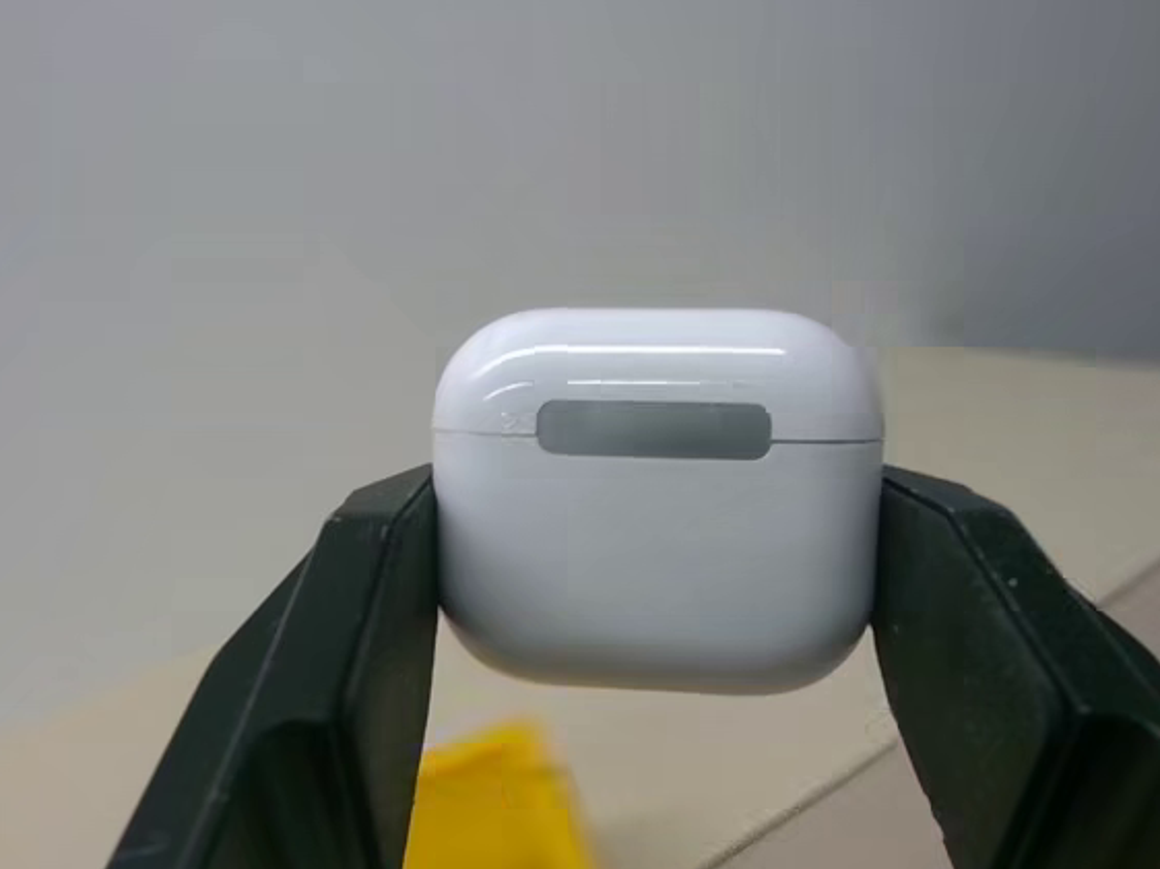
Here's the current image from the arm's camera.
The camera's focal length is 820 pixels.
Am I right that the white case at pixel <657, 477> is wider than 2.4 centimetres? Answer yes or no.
Yes.
